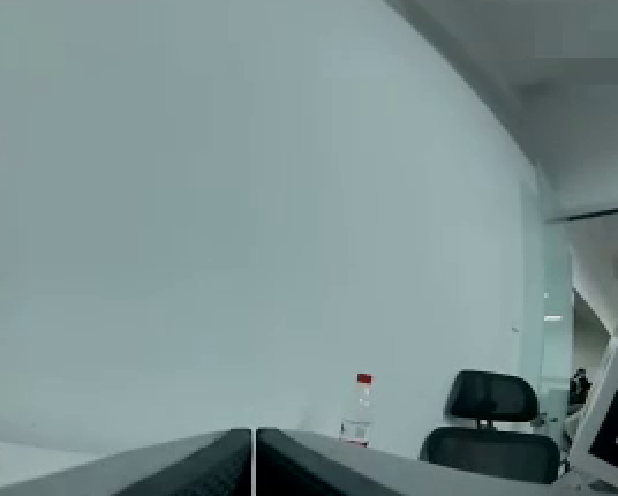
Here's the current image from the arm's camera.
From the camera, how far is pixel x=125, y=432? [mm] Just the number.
508

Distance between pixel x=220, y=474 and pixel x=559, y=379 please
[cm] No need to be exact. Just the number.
253

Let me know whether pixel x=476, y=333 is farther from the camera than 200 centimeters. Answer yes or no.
no

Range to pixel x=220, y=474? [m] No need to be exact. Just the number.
0.08

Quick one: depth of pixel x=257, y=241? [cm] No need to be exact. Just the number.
74

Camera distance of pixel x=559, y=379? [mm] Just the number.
1902

